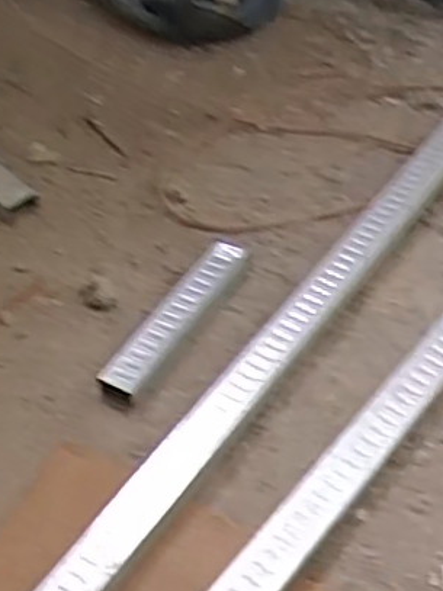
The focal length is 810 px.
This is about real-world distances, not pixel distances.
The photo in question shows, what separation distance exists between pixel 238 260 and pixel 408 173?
19.7 centimetres

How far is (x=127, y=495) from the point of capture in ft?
1.939

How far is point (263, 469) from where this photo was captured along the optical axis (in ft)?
2.066

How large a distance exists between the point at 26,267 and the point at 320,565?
14.59 inches

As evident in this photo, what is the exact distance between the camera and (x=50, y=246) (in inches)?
30.72

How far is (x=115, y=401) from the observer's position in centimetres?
65.9

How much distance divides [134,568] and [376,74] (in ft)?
2.083

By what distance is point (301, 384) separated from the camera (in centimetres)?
68.1

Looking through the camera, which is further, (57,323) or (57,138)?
(57,138)

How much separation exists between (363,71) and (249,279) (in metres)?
0.353

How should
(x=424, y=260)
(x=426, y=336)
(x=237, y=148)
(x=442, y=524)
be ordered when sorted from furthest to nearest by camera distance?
(x=237, y=148), (x=424, y=260), (x=426, y=336), (x=442, y=524)

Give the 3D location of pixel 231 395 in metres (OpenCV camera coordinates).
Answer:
(0.008, 0.078, 0.648)

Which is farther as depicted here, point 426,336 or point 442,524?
point 426,336

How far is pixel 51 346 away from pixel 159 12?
48.4 cm

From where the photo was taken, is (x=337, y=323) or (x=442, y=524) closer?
(x=442, y=524)

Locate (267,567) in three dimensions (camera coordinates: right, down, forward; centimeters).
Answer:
(3.1, 18.1, 56.1)

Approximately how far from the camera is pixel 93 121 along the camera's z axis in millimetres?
911

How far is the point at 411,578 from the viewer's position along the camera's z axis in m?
0.580

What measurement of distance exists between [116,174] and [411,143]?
321mm

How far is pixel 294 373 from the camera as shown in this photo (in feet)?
2.247

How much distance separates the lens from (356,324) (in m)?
0.721

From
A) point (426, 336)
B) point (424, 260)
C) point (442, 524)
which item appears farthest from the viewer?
point (424, 260)

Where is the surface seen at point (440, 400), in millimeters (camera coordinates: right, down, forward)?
(175, 83, 666)
